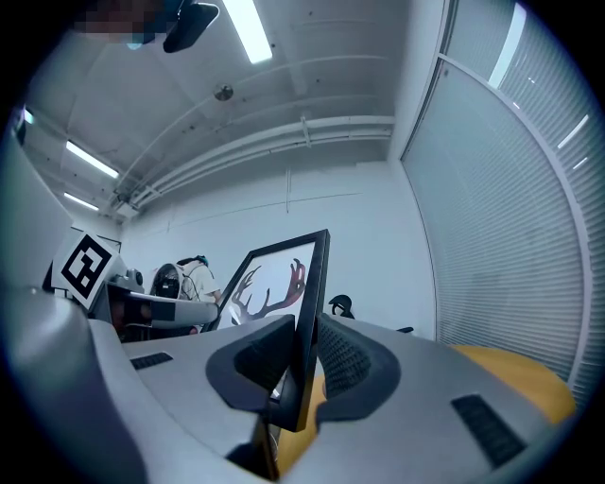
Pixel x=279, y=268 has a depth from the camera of sixteen centimetres.
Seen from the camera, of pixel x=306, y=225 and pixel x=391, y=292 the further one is pixel x=306, y=225.
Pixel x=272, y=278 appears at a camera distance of fifteen centimetres.
